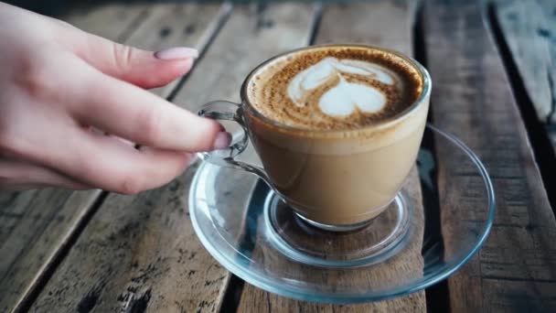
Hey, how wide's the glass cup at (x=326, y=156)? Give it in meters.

Approximately 0.084 meters.

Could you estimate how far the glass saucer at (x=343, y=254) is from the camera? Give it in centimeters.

Approximately 36.4 centimeters.

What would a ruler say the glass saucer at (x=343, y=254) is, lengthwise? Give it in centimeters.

Approximately 13.7 centimeters.

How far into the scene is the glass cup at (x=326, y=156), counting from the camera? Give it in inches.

Approximately 13.6 inches.

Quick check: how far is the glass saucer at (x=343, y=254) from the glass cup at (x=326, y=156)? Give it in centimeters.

Approximately 4.9 centimeters.

